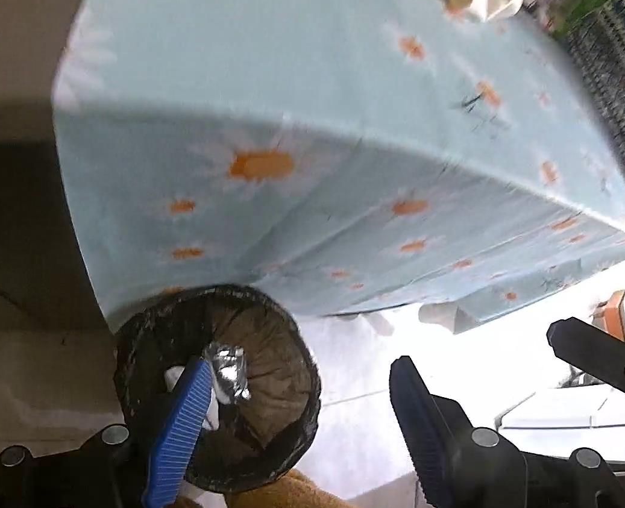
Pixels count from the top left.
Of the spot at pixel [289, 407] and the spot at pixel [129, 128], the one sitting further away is the spot at pixel [289, 407].
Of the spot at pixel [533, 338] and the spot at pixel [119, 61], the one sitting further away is the spot at pixel [533, 338].
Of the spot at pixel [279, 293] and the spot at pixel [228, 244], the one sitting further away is the spot at pixel [279, 293].
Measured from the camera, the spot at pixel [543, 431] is 116.4cm away.
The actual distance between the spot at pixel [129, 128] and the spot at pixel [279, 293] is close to 37.1cm.
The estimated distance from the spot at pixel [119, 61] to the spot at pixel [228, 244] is 16.8cm.
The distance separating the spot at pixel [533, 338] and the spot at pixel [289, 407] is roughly 171.7cm.
